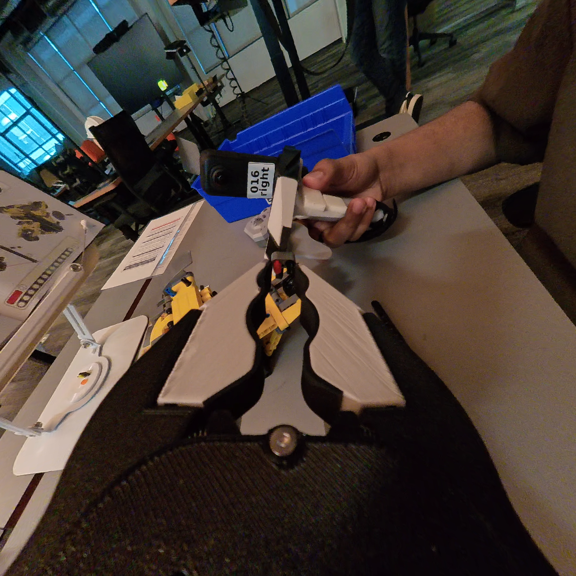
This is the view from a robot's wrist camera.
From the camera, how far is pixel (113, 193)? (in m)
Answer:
1.886 m
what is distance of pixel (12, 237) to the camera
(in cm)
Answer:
29.2 cm
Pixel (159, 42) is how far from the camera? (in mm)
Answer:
4153 mm
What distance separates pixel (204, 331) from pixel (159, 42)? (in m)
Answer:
6.270 m
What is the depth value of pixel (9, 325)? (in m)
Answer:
0.258 m
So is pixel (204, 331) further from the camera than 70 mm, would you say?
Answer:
Yes
